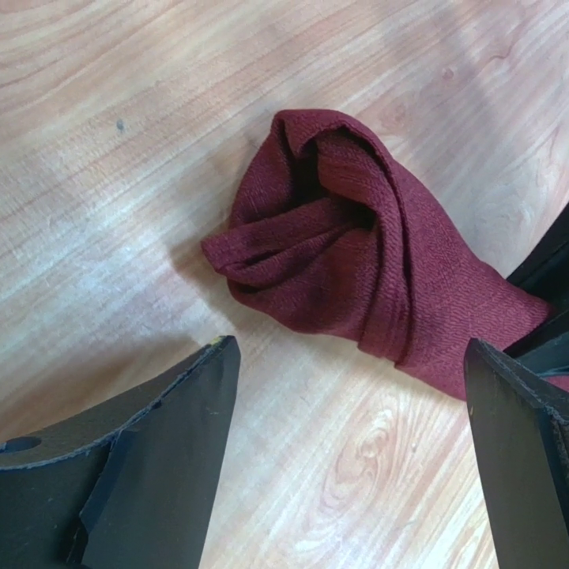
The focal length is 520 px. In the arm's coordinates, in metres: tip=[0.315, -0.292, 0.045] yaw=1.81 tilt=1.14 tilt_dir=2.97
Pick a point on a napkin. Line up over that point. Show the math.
Napkin: pixel (352, 254)
Spot straight below the gripper: (280, 352)
Gap right in the image ≈ 0.001 m
Gap up in the image ≈ 0.030 m
Image right, in the arm's axes = (cos(yaw), sin(yaw)) = (cos(1.81), sin(1.81)) = (-0.237, 0.972)
Image up, in the arm's axes = (-sin(yaw), cos(yaw)) = (-0.972, -0.237)
Move = gap right × image right + gap up × image up = 0.001 × (-0.237, 0.972) + 0.030 × (-0.972, -0.237) = (-0.029, -0.006) m
Goal = tip + move = (0.315, -0.292) + (-0.029, -0.006) = (0.286, -0.298) m
Length of the move = √((-0.029)² + (-0.006)²) = 0.030 m
Already lined up (within 0.02 m)? 0.030 ≥ 0.02, so no
